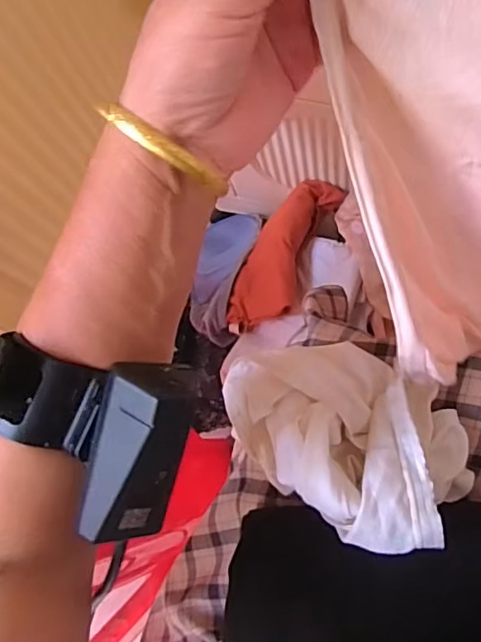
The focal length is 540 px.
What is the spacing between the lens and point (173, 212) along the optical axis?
22.4 cm

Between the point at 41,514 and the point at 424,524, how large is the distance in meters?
0.185

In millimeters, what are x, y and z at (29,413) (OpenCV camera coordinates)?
(-77, 34, 229)

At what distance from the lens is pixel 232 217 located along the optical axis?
80.3 cm

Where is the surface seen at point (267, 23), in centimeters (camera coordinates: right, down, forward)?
(1.3, -12.3, 22.0)

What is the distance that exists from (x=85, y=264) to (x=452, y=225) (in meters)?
0.203

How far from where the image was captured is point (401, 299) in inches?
10.45

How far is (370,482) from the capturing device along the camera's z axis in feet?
0.965

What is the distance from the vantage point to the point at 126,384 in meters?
0.208

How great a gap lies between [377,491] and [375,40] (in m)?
0.223

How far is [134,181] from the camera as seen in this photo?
0.215 meters

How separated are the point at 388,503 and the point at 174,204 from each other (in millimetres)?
190

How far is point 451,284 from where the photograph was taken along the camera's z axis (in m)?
0.314

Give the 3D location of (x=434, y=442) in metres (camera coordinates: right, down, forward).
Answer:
(0.125, 0.076, 0.330)

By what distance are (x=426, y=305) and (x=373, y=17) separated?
15.8cm

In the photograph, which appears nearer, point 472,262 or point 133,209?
point 133,209

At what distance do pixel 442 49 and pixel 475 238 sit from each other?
0.445 feet

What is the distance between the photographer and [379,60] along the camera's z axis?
8.77 inches

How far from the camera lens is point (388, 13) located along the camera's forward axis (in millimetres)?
200
